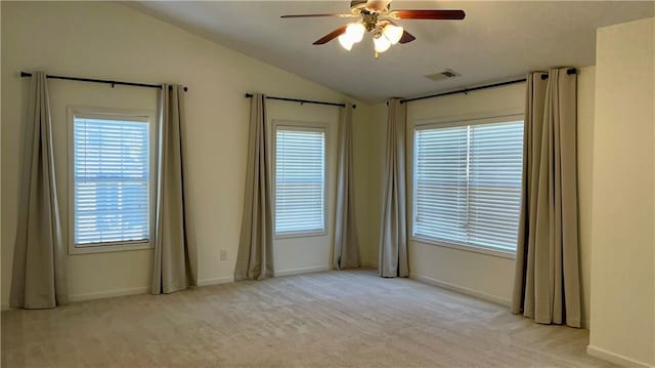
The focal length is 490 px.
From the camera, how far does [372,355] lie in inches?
148

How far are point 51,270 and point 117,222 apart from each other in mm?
806

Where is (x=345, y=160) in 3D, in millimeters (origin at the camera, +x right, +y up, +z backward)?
(252, 331, -6875)

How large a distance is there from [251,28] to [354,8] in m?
2.40

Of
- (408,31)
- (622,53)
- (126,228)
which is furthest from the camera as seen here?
(126,228)

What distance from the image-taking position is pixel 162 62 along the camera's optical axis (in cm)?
562

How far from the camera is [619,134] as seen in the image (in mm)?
3617

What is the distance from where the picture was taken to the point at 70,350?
382 centimetres

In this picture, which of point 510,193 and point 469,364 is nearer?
point 469,364

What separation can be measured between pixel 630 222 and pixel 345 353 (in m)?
2.33

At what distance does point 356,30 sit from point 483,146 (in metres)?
2.81

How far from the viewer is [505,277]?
16.9 feet

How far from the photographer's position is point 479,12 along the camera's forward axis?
153 inches

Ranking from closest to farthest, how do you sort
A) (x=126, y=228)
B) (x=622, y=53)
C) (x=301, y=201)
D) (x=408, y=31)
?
1. (x=622, y=53)
2. (x=408, y=31)
3. (x=126, y=228)
4. (x=301, y=201)

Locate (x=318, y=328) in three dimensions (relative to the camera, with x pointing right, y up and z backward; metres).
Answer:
(-0.08, -1.29, -4.38)

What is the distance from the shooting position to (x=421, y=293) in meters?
5.60

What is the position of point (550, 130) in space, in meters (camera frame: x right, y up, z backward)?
(2.06, 0.49, -4.51)

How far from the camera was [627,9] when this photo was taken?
3.40 meters

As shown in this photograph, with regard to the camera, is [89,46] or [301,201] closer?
[89,46]

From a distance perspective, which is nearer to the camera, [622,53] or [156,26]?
[622,53]

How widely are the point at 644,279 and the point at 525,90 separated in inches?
85.2

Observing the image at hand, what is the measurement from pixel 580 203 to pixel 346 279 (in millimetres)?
2961

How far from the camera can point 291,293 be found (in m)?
5.55
